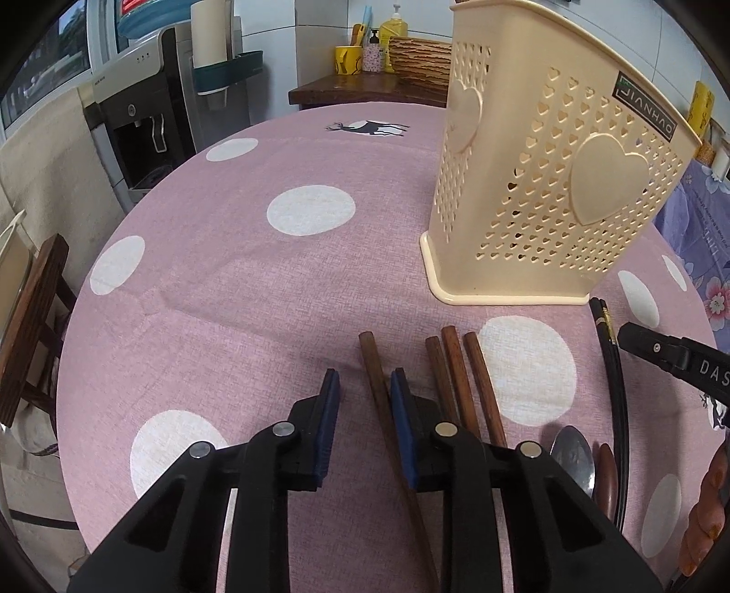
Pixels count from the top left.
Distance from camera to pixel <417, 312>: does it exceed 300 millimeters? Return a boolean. False
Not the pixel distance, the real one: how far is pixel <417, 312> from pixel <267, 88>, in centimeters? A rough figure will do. 76 centimeters
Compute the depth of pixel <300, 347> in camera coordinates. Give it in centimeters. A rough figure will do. 14 centimeters or so.
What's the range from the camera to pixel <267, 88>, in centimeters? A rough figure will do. Roughly 54 centimeters.
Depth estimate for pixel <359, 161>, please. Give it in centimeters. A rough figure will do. It's roughly 25 centimeters from the lens.
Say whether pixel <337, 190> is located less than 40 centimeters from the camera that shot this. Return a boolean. True
